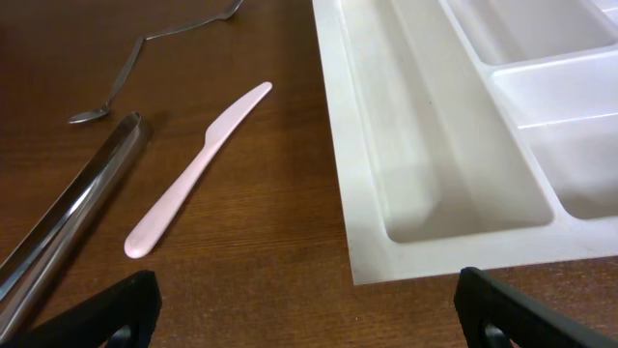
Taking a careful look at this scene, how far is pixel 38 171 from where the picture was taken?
0.897 ft

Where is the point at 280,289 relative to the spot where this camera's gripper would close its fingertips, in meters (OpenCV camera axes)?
(-0.017, 0.035, 0.093)

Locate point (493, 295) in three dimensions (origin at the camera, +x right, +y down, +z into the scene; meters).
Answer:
(0.045, 0.030, 0.077)

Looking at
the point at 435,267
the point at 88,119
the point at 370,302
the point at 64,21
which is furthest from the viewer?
the point at 64,21

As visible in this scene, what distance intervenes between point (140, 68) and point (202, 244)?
22.3 centimetres

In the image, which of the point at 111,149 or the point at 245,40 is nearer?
the point at 111,149

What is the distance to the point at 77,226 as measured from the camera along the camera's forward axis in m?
0.219

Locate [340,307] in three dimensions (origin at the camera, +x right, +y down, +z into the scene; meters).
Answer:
(0.017, 0.076, 0.178)

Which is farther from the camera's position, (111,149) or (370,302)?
(111,149)

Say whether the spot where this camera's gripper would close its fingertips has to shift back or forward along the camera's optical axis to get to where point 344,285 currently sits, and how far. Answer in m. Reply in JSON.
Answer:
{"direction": "forward", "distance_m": 0.088}

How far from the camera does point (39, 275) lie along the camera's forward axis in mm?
207

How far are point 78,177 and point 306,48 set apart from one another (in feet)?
0.721

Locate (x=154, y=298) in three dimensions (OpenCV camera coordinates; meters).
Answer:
(-0.047, 0.037, 0.093)

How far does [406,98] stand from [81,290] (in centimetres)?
26.9

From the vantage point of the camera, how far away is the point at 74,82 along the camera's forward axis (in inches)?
13.11

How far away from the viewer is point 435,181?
0.206 metres

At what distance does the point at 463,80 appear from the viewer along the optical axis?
0.205m

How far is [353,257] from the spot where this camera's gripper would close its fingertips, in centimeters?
5.9

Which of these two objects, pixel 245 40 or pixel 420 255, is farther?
pixel 245 40

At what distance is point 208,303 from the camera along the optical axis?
19.1 centimetres

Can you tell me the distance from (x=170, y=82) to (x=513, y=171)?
29.6 centimetres

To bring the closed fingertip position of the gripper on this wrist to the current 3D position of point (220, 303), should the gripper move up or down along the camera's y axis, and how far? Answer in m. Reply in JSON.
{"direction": "down", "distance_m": 0.044}

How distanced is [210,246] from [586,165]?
249 mm

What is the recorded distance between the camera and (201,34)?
13.43 inches

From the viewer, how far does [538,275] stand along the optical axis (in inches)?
6.66

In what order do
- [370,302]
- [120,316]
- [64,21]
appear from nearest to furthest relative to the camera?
1. [120,316]
2. [370,302]
3. [64,21]

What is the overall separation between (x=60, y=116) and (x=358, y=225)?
0.322 metres
